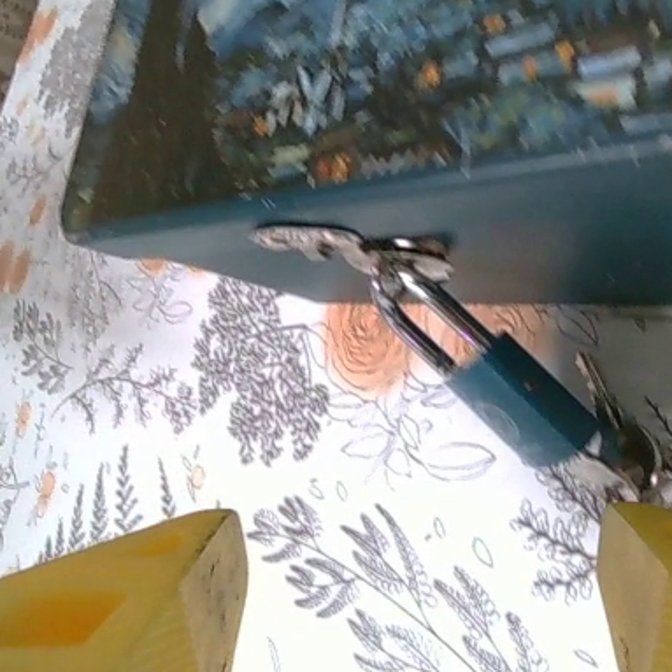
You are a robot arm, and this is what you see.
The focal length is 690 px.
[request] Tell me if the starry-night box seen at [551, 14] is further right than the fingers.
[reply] Yes
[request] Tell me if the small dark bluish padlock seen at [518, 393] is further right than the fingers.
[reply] Yes
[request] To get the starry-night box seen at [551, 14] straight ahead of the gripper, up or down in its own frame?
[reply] Move up.
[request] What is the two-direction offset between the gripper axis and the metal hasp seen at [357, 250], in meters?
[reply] It's 0.010 m to the left and 0.030 m up in the gripper's frame.
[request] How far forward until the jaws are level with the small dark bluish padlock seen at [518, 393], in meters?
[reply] Roughly 0.025 m ahead of the tips.
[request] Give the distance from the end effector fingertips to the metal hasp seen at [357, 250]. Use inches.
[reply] Looks like 1.7 in.
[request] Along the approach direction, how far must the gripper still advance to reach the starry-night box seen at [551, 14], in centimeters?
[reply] 0.8 cm along the approach axis.
